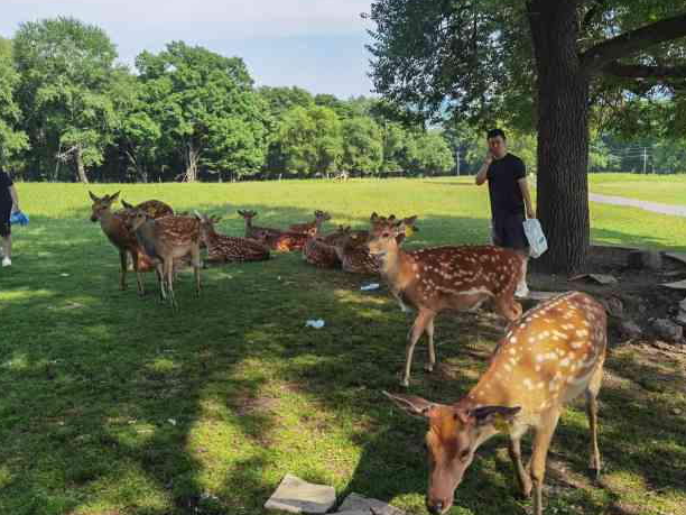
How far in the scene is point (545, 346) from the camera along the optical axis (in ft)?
11.1

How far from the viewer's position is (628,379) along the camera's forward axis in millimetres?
5314

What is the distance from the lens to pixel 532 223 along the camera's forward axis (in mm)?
6559

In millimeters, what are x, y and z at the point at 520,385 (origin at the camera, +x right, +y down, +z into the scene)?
(1093, 786, 3180)

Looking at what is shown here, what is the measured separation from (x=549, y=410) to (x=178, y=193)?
27.0 metres

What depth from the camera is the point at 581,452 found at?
397 cm

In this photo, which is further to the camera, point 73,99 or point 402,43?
point 73,99

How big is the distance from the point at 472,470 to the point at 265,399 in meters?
2.02

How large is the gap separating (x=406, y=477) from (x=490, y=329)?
3.68 m

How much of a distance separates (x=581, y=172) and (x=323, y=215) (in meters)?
7.80

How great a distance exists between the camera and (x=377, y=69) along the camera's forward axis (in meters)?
13.4

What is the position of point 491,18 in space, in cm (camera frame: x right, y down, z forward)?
(339, -545, 1189)

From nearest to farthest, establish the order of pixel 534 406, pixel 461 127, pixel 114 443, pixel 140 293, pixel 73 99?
pixel 534 406
pixel 114 443
pixel 140 293
pixel 461 127
pixel 73 99

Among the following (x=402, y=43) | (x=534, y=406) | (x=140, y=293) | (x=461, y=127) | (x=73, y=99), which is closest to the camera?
(x=534, y=406)

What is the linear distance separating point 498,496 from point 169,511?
2.14 meters

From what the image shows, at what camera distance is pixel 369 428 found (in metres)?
4.30

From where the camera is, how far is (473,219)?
20.8 meters

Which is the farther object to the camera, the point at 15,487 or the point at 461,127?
the point at 461,127

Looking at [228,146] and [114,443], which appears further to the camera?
[228,146]

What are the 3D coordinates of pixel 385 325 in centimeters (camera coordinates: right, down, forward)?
(57, 93, 704)

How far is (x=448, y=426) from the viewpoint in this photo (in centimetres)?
276

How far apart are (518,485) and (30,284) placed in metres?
9.05

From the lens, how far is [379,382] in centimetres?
522
